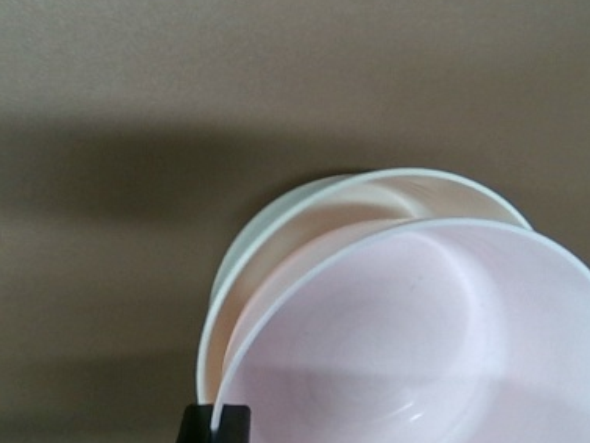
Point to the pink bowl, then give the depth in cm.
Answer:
(437, 378), 21.4 cm

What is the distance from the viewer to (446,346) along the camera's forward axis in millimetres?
213

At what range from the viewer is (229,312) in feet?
0.663

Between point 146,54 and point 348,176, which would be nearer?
point 146,54

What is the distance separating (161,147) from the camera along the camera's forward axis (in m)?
0.192

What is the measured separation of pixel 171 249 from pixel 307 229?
4.7 cm

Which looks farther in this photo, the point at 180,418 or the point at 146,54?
the point at 180,418

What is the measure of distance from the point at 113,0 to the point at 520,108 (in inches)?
5.80

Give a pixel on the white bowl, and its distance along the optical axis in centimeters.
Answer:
[288, 221], 20.4 centimeters

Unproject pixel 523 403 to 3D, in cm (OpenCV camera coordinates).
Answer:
(7.2, 5.8, 19.9)

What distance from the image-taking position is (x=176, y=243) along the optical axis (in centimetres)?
20.4

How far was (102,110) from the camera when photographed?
0.184 meters

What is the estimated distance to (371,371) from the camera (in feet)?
0.695

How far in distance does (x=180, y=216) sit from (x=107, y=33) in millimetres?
62

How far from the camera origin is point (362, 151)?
8.40 inches

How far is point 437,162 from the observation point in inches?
8.80

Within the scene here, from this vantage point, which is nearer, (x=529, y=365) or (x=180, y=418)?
(x=529, y=365)

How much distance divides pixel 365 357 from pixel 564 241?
0.332 feet

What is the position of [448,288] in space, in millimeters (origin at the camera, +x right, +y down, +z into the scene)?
(51, 23, 209)
